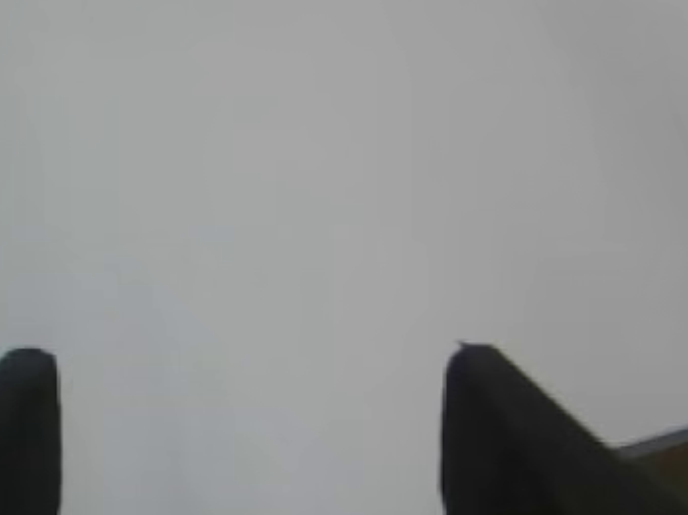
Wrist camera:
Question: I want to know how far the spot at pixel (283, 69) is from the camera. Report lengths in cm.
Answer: The depth is 45 centimeters.

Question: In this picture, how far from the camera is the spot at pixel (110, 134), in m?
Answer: It's roughly 0.43 meters from the lens.

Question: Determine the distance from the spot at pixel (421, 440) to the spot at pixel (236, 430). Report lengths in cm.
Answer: 6 centimeters

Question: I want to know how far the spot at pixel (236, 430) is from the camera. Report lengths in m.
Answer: About 0.36 meters from the camera.

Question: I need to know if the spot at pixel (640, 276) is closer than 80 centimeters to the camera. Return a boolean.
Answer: True

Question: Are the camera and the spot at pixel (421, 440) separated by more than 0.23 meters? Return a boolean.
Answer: True

